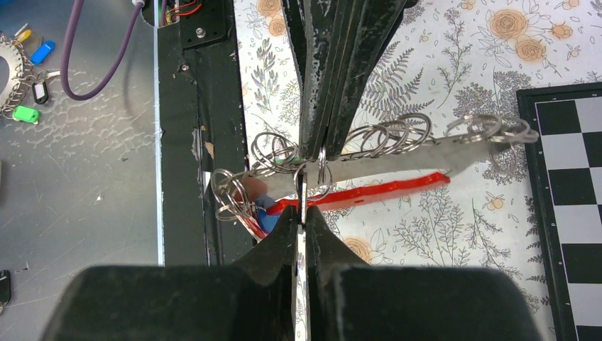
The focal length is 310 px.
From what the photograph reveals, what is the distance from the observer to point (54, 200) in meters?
0.439

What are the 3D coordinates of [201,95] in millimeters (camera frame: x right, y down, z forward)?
(-141, -108, 423)

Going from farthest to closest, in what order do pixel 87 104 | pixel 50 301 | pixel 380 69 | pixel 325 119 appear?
pixel 87 104 > pixel 50 301 > pixel 380 69 > pixel 325 119

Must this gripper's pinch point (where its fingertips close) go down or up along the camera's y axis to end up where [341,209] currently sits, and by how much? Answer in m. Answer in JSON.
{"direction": "down", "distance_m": 0.022}

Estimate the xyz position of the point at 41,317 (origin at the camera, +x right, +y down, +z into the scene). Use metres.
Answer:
(-0.350, 0.191, 0.406)

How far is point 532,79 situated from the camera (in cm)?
34.0

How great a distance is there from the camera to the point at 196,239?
0.381 meters

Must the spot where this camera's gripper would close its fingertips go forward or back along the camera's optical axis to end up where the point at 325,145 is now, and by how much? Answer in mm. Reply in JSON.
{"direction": "back", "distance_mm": 38}

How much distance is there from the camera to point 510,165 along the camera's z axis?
1.074 ft

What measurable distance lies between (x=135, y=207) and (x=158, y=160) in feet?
0.225

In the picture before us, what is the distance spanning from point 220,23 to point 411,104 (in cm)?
28.8

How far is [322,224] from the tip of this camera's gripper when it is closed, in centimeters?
3.6

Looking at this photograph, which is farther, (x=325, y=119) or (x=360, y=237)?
(x=360, y=237)

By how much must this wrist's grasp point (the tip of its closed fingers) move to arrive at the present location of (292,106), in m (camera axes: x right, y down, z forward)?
(-0.014, -0.104, 0.244)

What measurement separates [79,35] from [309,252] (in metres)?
0.603

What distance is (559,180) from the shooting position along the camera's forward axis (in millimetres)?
297

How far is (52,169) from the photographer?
1.482 ft

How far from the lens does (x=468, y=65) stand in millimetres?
358

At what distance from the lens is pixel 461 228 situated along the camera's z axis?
32.5 cm

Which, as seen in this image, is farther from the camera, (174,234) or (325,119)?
(174,234)

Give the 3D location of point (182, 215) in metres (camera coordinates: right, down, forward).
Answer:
(-0.155, 0.053, 0.391)

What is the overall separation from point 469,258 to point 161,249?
361 mm

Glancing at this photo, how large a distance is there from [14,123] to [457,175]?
65.5 cm

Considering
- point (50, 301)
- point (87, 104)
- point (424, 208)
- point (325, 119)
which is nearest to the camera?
point (325, 119)

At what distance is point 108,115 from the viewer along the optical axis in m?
0.450

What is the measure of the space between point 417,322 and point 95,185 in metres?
0.503

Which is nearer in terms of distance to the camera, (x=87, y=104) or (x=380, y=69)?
(x=380, y=69)
